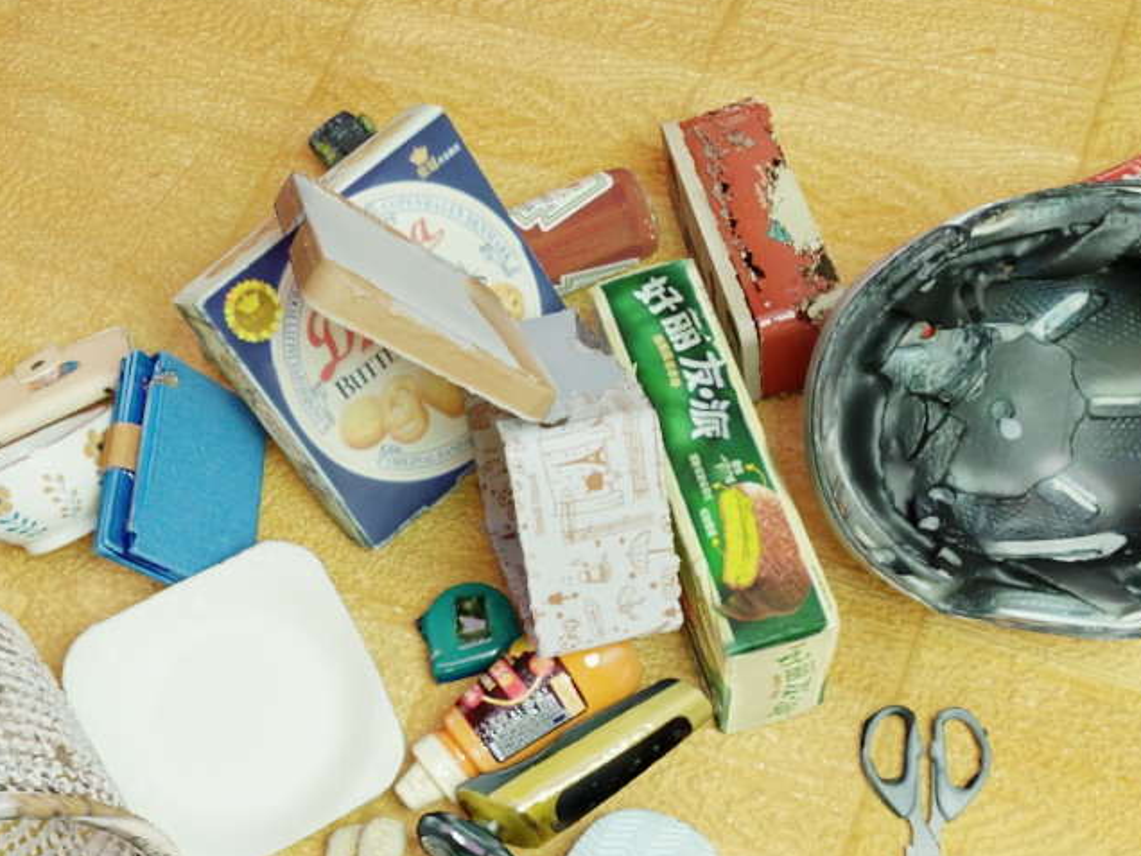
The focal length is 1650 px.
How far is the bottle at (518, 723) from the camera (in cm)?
89.4
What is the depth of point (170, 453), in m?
0.942
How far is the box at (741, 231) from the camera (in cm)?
97.8
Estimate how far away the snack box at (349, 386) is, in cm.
94.3
